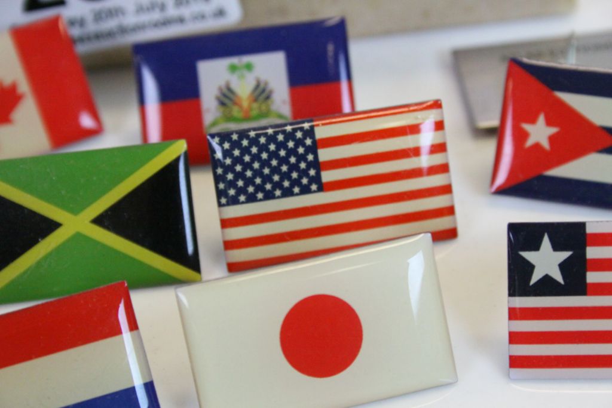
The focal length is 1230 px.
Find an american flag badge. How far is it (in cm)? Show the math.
Pixel: (331, 184)
Endpoints: (217, 203), (447, 162)
Span in the image = √((447 − 217)² + (203 − 162)²) = 234 px
Physical span ≈ 2.4 cm
Distance = focal length × physical span / span in the image = 1230 × 2.4 / 234 = 12.6 cm
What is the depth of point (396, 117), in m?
0.126
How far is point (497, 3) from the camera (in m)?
0.162
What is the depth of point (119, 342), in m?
0.111
